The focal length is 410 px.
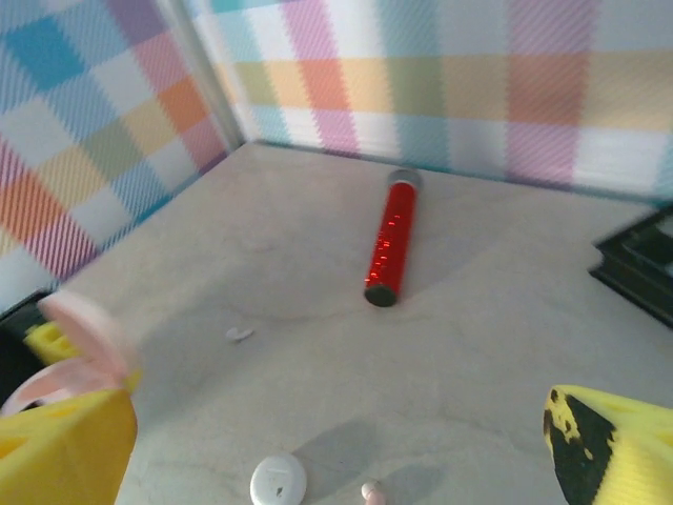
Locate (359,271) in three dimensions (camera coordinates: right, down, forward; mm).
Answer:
(35, 23, 530)

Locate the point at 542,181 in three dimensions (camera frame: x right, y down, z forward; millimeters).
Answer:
(291, -100, 569)

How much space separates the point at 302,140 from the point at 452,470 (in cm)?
65.6

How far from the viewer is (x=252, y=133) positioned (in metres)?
0.917

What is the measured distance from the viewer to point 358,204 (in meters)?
0.636

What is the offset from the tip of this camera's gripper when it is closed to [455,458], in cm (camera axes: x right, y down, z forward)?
(10.2, 13.5, 24.9)

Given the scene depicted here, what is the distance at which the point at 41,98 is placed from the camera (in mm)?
658

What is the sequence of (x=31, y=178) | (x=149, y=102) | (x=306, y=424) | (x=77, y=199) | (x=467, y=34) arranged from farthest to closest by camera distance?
(x=149, y=102) > (x=77, y=199) > (x=31, y=178) > (x=467, y=34) > (x=306, y=424)

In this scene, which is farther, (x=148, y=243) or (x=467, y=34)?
(x=148, y=243)

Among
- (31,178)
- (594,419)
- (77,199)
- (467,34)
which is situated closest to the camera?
(594,419)

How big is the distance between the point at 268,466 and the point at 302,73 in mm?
611

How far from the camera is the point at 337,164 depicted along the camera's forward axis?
739mm

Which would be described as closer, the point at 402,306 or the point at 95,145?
the point at 402,306

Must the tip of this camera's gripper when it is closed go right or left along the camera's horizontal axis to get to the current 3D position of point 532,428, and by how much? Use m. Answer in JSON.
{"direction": "right", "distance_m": 0.166}

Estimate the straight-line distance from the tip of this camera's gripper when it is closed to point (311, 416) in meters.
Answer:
0.335

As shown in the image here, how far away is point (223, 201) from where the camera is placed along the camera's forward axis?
753 millimetres

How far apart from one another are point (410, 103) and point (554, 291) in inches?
13.59

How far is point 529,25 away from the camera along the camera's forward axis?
18.01 inches

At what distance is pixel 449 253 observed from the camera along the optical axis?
51.1 centimetres

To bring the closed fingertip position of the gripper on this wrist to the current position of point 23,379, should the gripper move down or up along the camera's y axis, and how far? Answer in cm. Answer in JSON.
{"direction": "down", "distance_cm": 3.5}

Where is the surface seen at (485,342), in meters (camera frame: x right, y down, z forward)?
(0.153, 0.088, 0.410)

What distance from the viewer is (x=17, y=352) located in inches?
8.88

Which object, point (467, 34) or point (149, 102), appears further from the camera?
point (149, 102)

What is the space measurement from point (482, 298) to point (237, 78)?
0.657m

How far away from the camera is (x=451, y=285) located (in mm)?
474

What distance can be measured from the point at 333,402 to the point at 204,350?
0.612ft

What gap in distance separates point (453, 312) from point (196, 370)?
30.3 cm
